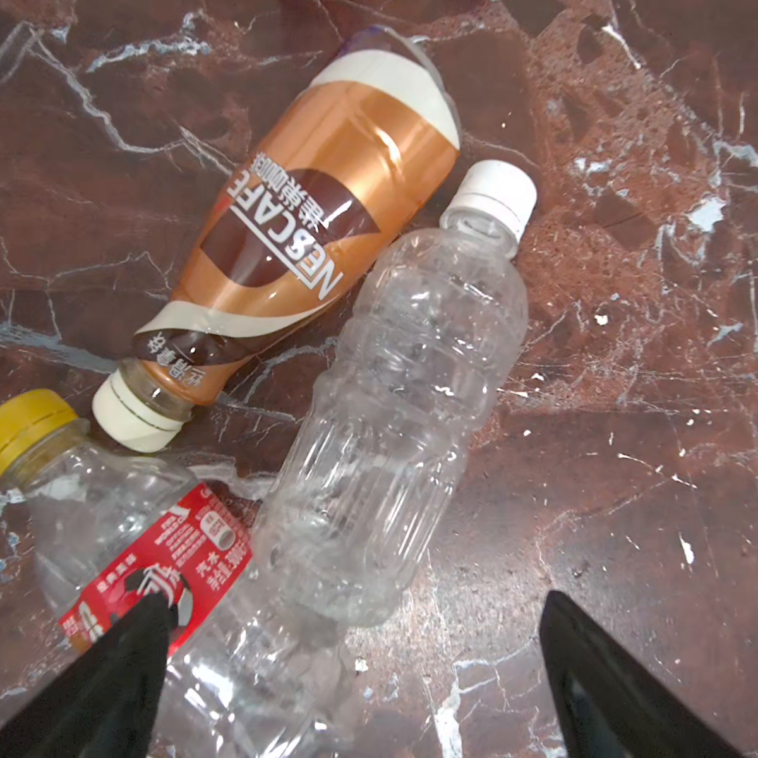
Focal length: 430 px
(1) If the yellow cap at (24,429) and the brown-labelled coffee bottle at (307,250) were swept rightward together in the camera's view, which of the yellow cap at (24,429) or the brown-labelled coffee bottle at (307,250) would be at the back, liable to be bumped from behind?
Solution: The yellow cap.
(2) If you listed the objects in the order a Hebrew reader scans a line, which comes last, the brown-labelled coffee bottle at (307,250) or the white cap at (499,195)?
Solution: The brown-labelled coffee bottle.
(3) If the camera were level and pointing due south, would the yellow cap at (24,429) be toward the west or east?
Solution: East.
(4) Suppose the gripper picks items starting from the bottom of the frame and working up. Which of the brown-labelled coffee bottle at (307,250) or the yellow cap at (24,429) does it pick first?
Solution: The yellow cap.
